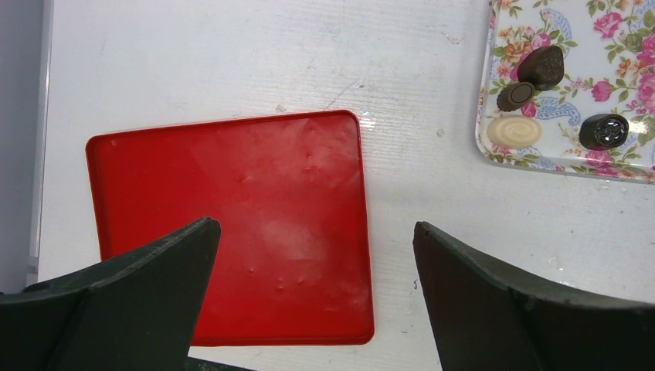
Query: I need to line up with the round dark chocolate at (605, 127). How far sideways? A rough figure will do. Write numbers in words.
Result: Right by two hundred thirteen millimetres.
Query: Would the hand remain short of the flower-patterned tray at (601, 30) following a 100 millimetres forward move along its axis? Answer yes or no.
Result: Yes.
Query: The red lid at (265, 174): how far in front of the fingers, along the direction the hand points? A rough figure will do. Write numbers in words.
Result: One hundred seventeen millimetres.
